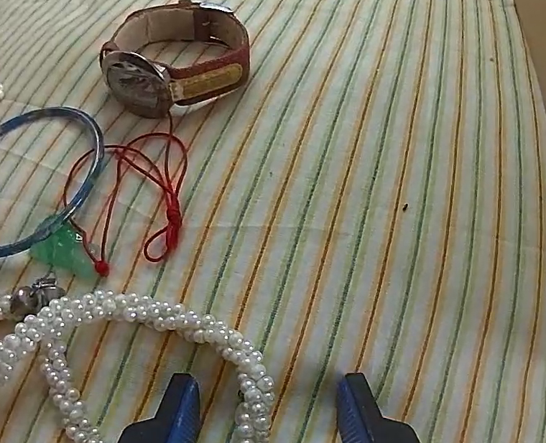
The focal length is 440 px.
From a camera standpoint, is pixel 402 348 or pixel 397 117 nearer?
pixel 402 348

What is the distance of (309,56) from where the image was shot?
0.180m

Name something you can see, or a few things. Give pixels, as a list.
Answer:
- brown watch (175, 67)
- braided pearl necklace (132, 309)

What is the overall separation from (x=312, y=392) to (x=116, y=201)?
0.088m

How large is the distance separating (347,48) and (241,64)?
0.053m

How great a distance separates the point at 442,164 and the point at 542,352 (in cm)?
7.4

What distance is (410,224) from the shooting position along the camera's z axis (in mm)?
139

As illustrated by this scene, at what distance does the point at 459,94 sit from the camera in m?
0.172

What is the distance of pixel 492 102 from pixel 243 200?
11.7 cm

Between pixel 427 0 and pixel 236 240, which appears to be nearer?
pixel 236 240

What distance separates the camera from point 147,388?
112 mm

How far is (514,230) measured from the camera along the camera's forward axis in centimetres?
13.8

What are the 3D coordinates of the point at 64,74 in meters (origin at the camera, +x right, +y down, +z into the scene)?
(-0.093, -0.069, 0.177)

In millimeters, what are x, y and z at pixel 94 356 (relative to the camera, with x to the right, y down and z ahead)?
(-52, 38, 116)

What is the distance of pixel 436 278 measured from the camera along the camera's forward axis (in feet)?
0.425

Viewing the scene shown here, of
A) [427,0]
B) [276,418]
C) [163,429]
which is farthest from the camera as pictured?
[427,0]

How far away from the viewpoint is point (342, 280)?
0.423ft

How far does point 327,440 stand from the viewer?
0.106 meters
